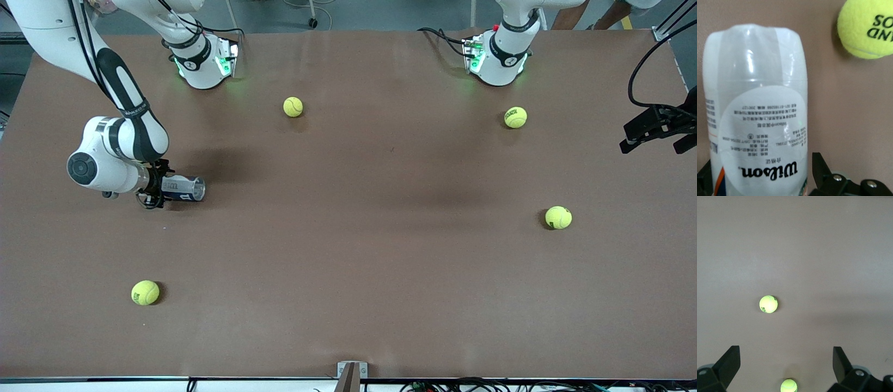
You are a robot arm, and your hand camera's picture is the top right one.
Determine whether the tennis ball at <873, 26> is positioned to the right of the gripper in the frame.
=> yes
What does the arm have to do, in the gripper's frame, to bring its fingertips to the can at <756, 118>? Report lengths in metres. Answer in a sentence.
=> Relative to the jaws and in their own frame, the can at <756, 118> is 0.002 m to the left, 0.056 m up and 0.066 m back.
